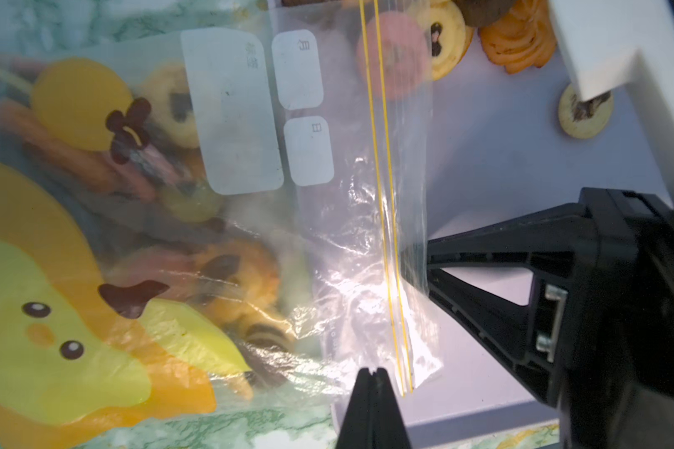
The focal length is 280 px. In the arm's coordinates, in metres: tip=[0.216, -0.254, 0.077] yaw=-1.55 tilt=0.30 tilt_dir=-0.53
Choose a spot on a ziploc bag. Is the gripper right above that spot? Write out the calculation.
Ziploc bag: at (230, 207)
Spot straight below the gripper: (350, 305)
Offset right in the image ≈ -0.051 m
Offset up in the image ≈ 0.052 m
Image right, in the arm's axes = (cos(yaw), sin(yaw)) = (cos(-1.55), sin(-1.55)) = (0.021, -1.000)
Image up, in the arm's axes = (-sin(yaw), cos(yaw)) = (1.000, 0.021)
Move = offset right × image right + offset up × image up = -0.051 × (0.021, -1.000) + 0.052 × (1.000, 0.021) = (0.051, 0.052) m
Target = tip + move = (0.216, -0.254) + (0.051, 0.052) = (0.267, -0.202) m
Length of the move = √(0.051² + 0.052²) = 0.073 m
Lined up (within 0.02 m)? 0.073 ≥ 0.02, so no
